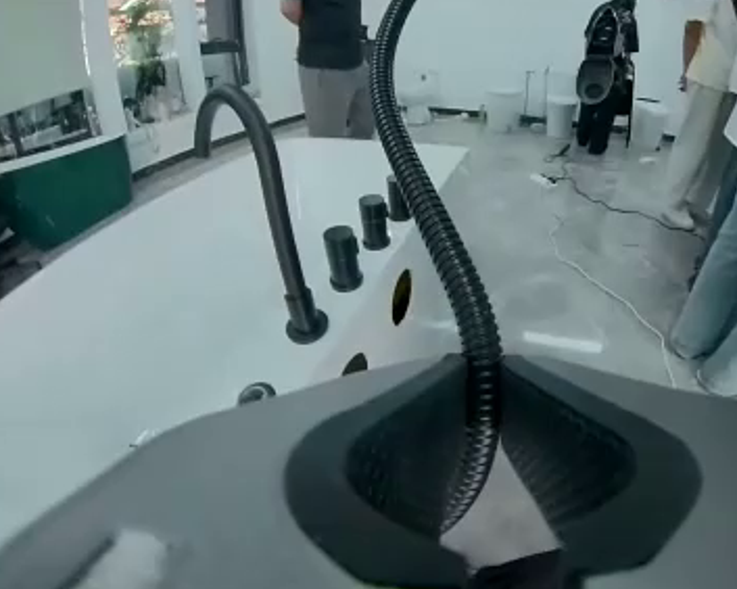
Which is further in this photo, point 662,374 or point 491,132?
point 491,132

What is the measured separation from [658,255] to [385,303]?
1.483m

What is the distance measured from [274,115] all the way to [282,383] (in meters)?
4.159

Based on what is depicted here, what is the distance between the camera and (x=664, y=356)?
0.792 m

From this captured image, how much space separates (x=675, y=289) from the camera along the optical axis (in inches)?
37.42

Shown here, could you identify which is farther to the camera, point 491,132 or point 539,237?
point 491,132

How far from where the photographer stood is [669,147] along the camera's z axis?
2.097 meters

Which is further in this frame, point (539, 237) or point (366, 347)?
point (539, 237)

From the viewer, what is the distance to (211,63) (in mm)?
2990

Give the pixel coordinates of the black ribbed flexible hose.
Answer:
(412, 174)

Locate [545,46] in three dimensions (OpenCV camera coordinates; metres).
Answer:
(1.897, -2.805, 2.434)

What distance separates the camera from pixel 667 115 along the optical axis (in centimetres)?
181.7

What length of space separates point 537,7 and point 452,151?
10.978ft

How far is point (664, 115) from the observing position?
1813mm

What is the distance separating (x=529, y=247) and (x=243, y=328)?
1316 millimetres

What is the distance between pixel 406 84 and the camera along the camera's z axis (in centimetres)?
367.7

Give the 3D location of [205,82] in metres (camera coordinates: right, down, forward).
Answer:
(-2.007, -2.178, 3.049)

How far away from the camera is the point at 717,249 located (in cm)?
54.1
